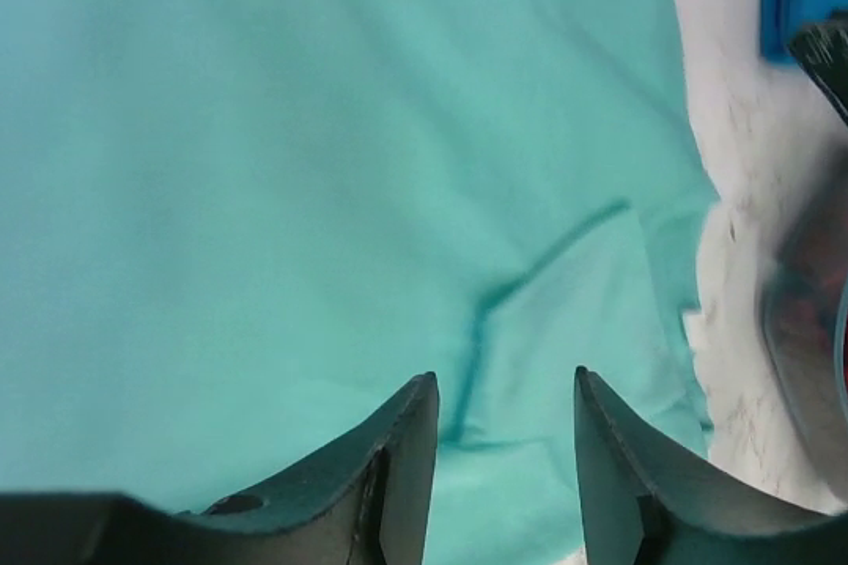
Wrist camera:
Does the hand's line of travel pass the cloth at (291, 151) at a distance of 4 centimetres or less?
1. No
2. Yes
1
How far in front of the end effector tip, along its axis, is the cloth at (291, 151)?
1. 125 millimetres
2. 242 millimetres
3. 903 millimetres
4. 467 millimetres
1
